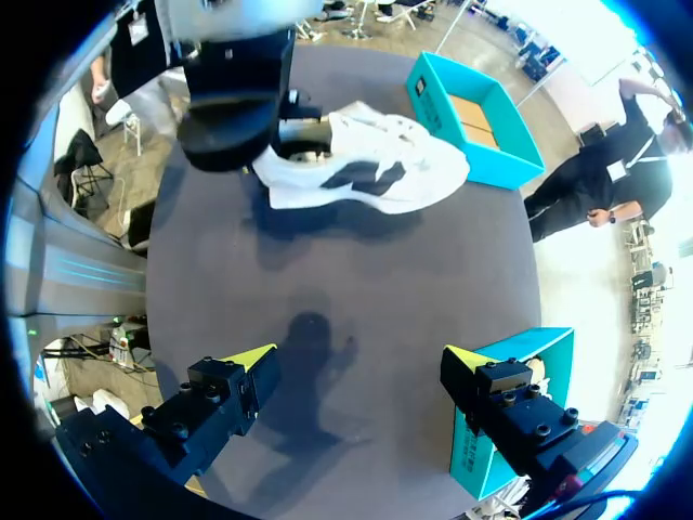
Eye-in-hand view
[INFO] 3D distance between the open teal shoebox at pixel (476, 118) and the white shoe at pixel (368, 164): 62.4 cm
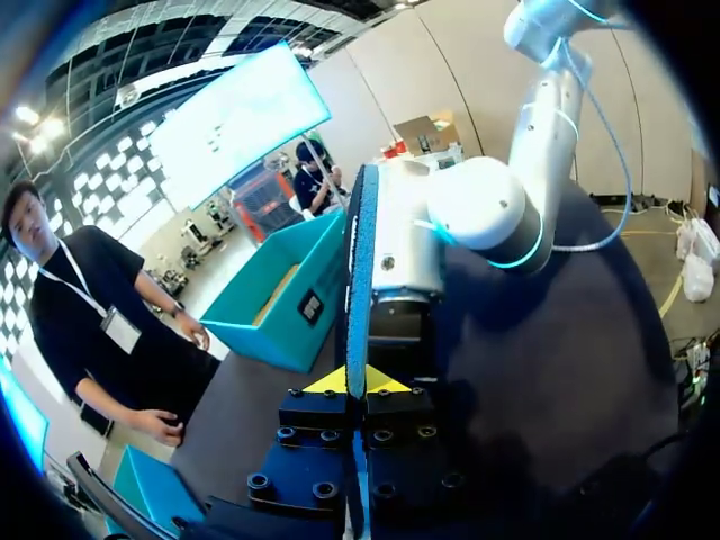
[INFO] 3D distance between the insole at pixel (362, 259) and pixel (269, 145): 140.9 cm
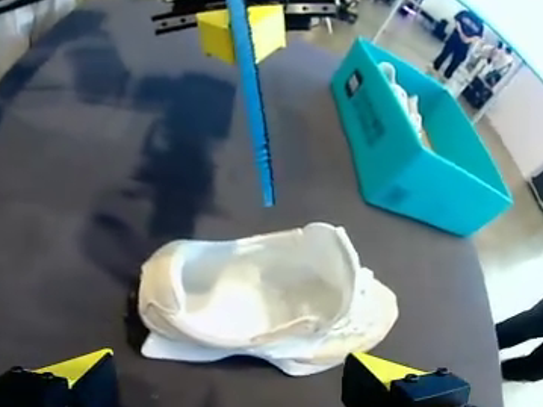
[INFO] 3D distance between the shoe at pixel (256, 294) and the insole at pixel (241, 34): 22.8 cm
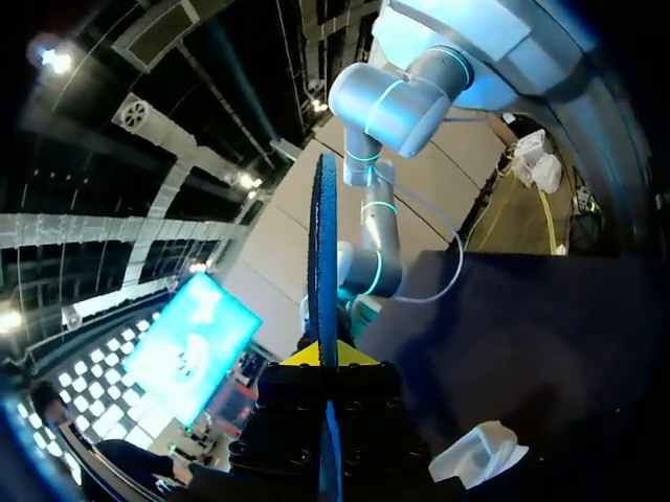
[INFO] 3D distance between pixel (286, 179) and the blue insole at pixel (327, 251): 220.8 cm
